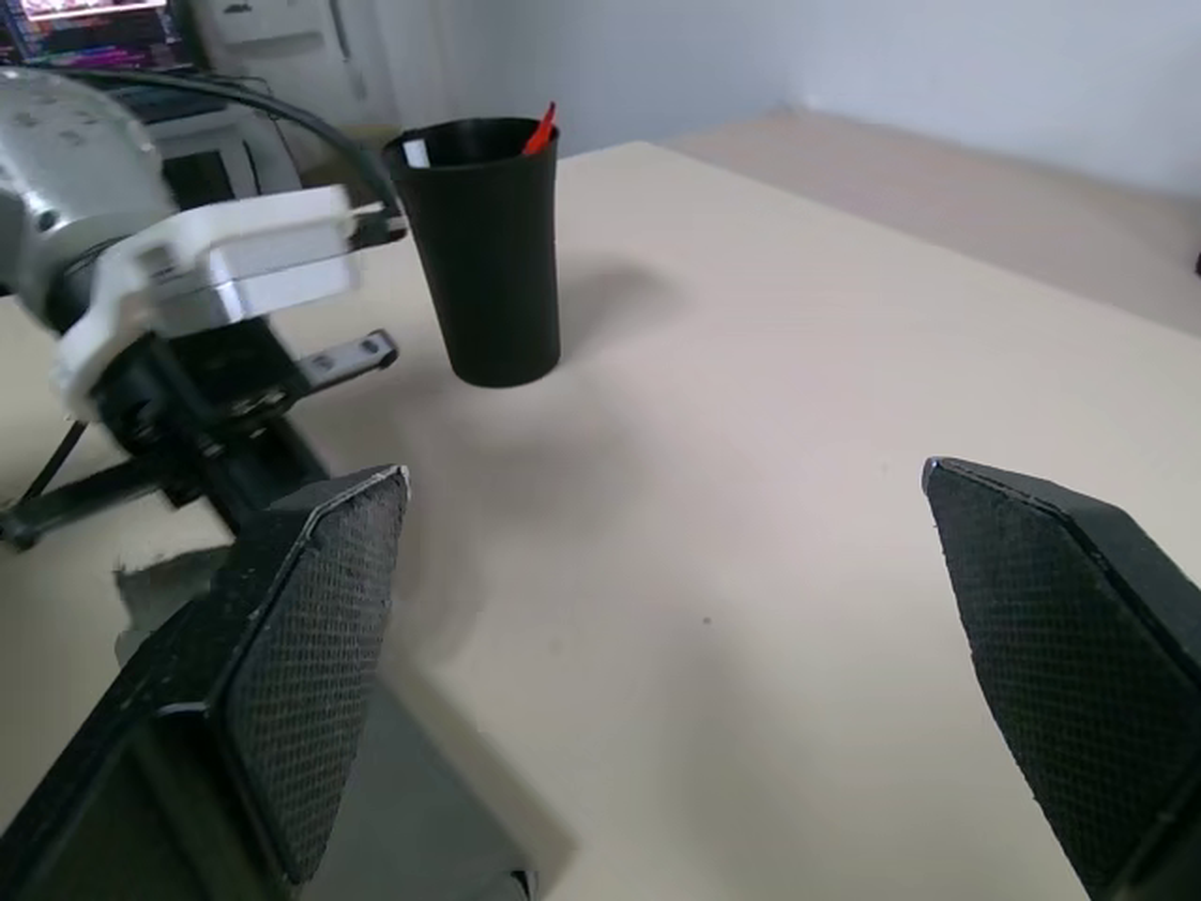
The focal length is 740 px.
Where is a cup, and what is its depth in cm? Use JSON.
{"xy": [486, 244], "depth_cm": 32.3}
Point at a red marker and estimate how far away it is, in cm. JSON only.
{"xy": [541, 128], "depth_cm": 32.8}
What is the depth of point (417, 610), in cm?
25.6
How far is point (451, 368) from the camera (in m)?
0.391
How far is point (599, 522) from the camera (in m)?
0.282
